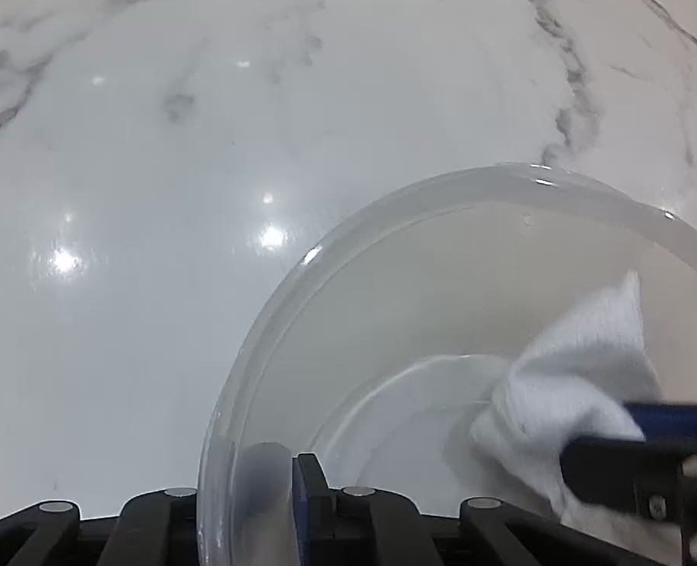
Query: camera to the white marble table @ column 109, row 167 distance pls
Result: 21.0 centimetres
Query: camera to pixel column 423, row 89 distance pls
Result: 25.5 centimetres
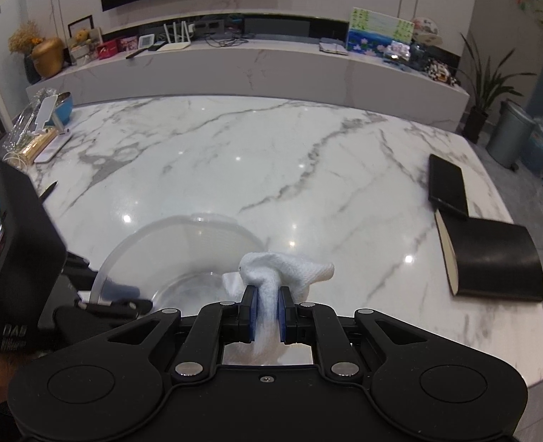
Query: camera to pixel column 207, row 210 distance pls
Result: 32.4 centimetres
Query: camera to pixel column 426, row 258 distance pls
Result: 28.8 centimetres
